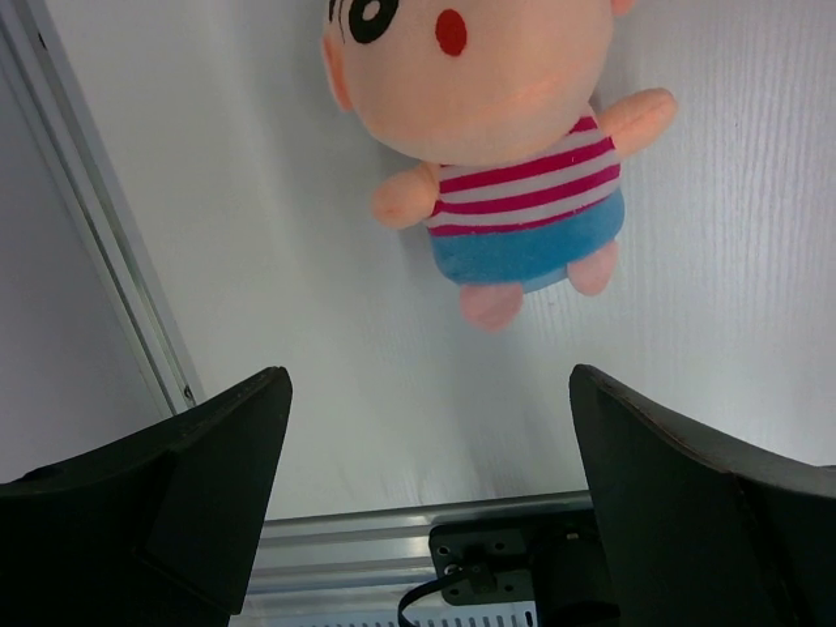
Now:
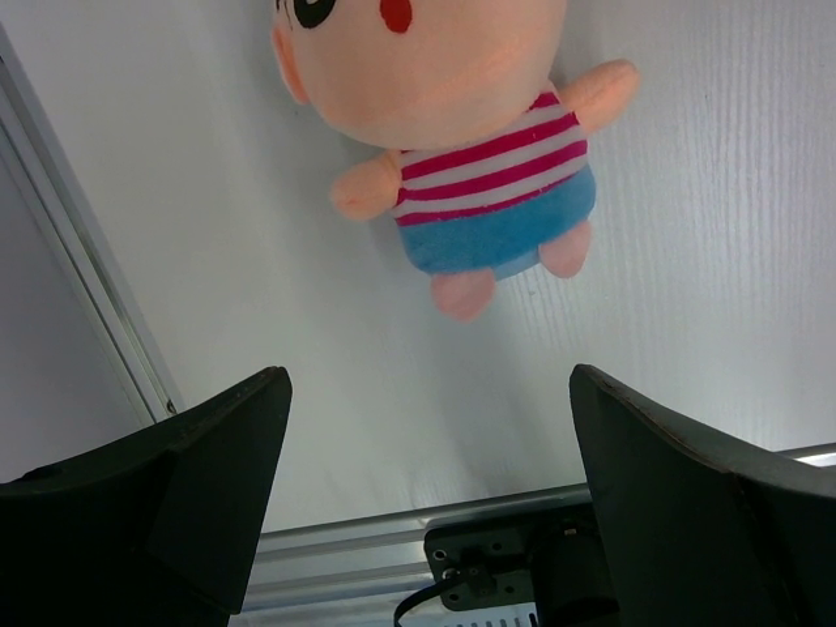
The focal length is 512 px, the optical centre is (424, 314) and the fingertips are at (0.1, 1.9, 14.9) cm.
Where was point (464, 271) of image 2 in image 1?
[493, 283]
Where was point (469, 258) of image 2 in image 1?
[500, 272]
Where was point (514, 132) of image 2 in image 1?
[553, 155]
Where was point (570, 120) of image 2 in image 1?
[606, 145]
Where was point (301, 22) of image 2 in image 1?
[354, 37]
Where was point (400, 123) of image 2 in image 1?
[443, 139]
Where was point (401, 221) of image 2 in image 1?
[434, 232]
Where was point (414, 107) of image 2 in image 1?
[459, 125]
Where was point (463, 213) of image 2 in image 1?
[497, 229]
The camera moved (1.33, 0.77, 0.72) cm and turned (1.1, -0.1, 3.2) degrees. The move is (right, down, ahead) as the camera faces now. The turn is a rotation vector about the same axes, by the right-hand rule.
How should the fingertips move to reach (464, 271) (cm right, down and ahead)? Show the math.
In image 1: (493, 283)
Lens distortion: small
With the camera's turn undone = (493, 283) rotated by (-1.1, 0.1, -3.2) degrees = (492, 289)
Parallax in x = 492 - 464 = 28 px
Pixels from centre = 492 - 424 = 68 px
Depth = (focal length * move right - pixels from centre * move ahead) / parallax = (512 * 1.33 - 68 * 0.72) / 28 = (680.96 - 48.96) / 28 = 632 / 28 = 22.6 cm
Right of the camera = (x - centre x) * depth / focal length = (464 - 424) * 22.6 / 512 = 1.8 cm
Down from the camera = (y - centre y) * depth / focal length = (271 - 314) * 22.6 / 512 = -1.9 cm
Offset = (right, down, depth) - fingertips = (1.8, -1.9, 22.6) - (0.1, 1.9, 14.9) = (1.7, -3.8, 7.7) cm
Would the fingertips close on that exact spot? no
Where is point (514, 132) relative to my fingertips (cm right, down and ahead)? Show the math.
In image 1: (553, 155)
Lens distortion: small
With the camera's turn undone = (553, 155) rotated by (-1.1, 0.1, -3.2) degrees = (544, 159)
Parallax in x = 544 - 514 = 30 px
Pixels from centre = 544 - 424 = 120 px
Depth = (focal length * move right - pixels from centre * move ahead) / parallax = (512 * 1.33 - 120 * 0.72) / 30 = (680.96 - 86.4) / 30 = 594.56 / 30 = 19.8 cm
Right of the camera = (x - centre x) * depth / focal length = (514 - 424) * 19.8 / 512 = 3.5 cm
Down from the camera = (y - centre y) * depth / focal length = (132 - 314) * 19.8 / 512 = -7.0 cm
Offset = (right, down, depth) - fingertips = (3.5, -7.0, 19.8) - (0.1, 1.9, 14.9) = (3.4, -8.9, 4.9) cm
Would the fingertips close on that exact spot? no
